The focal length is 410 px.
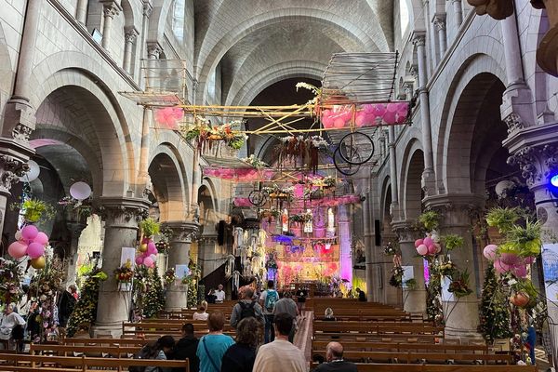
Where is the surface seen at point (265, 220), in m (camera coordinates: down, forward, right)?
(3.16, 37.41, -1.22)

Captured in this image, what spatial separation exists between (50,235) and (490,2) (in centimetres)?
1984

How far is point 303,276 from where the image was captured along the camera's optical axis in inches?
1444

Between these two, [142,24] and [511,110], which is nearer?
[511,110]

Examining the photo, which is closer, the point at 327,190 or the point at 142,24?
the point at 142,24

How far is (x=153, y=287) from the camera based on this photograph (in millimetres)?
14344

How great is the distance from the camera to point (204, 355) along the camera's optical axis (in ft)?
13.6

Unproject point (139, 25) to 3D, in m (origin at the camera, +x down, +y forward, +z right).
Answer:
(-5.15, 13.27, -4.49)

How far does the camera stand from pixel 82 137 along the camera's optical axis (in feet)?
43.3

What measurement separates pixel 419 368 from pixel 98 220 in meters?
20.3

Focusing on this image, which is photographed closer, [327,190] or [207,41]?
[207,41]

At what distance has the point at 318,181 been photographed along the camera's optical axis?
68.0 ft

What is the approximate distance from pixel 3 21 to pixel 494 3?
299 inches

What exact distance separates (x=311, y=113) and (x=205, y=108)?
3.16 m

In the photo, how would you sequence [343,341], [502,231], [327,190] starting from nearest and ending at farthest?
[502,231] < [343,341] < [327,190]

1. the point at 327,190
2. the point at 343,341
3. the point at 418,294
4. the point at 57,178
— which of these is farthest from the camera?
the point at 327,190

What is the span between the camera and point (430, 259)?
417 inches

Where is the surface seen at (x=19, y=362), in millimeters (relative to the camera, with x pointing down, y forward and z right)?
(2461, 5773, -3630)

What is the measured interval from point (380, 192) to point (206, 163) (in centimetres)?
908

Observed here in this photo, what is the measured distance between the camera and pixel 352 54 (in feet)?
36.4

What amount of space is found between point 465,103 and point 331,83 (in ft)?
12.7

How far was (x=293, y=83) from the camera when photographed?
33906 millimetres

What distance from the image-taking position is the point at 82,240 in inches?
818
